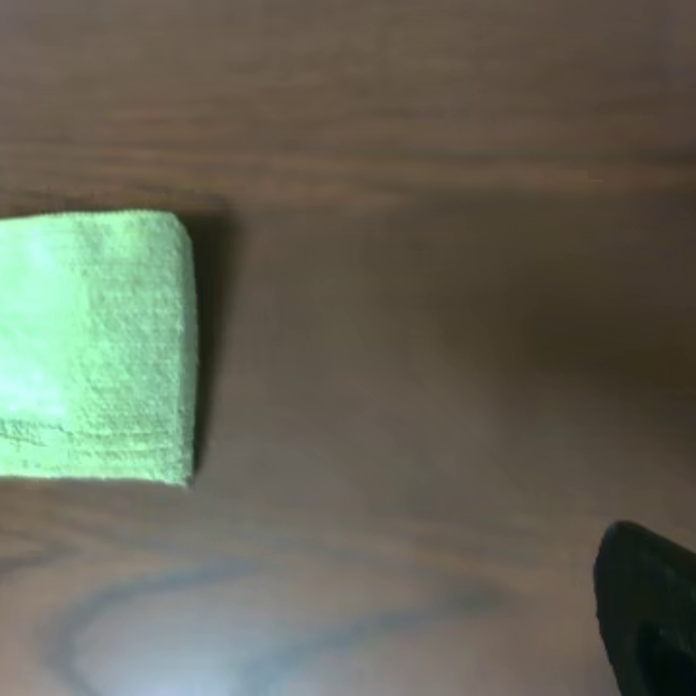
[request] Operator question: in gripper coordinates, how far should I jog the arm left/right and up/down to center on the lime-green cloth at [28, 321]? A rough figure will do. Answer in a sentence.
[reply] Move 12 cm to the left and 4 cm down.
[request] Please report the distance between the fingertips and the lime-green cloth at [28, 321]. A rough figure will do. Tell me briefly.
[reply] About 23 cm from the lime-green cloth.
